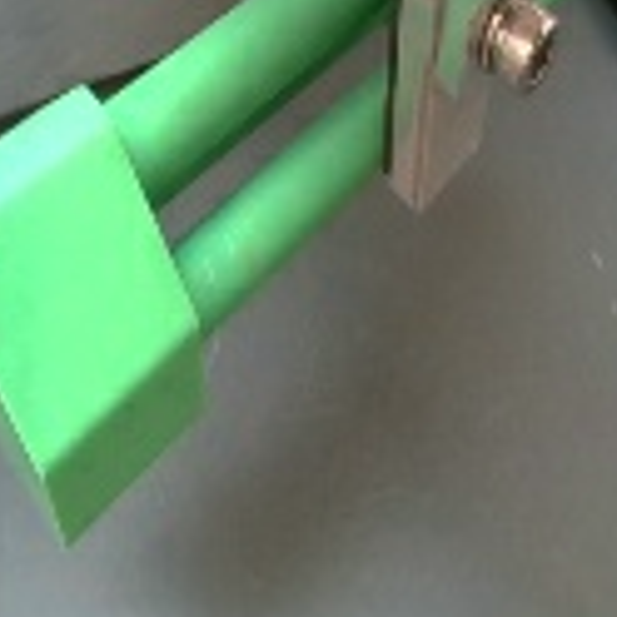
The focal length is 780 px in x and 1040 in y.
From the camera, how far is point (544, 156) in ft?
0.853

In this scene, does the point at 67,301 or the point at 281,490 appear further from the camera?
the point at 281,490

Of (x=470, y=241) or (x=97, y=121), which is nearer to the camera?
(x=97, y=121)

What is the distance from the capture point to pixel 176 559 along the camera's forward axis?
8.23 inches

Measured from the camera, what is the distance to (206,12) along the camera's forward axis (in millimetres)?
274

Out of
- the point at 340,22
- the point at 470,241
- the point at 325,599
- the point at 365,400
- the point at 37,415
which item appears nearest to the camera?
the point at 37,415

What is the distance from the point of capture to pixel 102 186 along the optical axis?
3.83 inches

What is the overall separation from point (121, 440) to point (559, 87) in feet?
0.713

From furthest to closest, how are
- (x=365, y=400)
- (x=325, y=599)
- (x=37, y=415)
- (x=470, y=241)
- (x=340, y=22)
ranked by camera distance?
(x=470, y=241) → (x=365, y=400) → (x=325, y=599) → (x=340, y=22) → (x=37, y=415)

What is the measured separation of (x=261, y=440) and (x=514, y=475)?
0.071 meters

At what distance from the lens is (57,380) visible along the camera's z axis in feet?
0.311

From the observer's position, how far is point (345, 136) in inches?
5.09

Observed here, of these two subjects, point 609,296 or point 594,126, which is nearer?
point 609,296

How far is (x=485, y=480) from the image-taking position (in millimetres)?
215

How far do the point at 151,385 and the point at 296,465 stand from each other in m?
0.121

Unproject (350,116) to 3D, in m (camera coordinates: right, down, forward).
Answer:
(0.007, -0.025, 0.131)

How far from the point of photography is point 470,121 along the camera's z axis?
13.0 centimetres

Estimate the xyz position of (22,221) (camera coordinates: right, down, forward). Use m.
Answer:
(-0.034, -0.008, 0.093)

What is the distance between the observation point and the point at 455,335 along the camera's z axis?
23.4cm

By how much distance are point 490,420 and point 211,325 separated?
0.412 feet

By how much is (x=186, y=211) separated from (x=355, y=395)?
75mm

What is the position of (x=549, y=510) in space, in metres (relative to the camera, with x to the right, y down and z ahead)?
(0.065, 0.041, 0.211)
